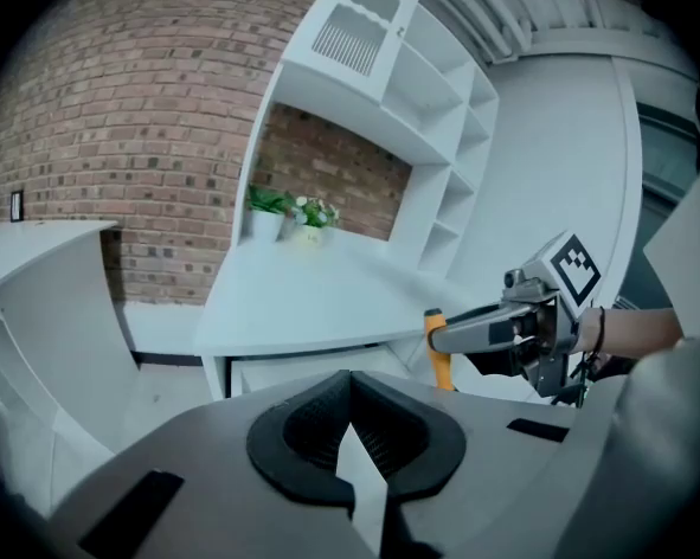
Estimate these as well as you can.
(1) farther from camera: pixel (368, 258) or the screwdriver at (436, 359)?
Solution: It's pixel (368, 258).
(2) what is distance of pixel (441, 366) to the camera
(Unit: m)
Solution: That's 0.168 m.
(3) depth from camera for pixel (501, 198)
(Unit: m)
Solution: It's roughly 0.879 m from the lens.
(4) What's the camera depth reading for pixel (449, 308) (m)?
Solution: Its depth is about 0.484 m.
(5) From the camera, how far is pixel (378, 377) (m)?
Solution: It's 0.095 m away.
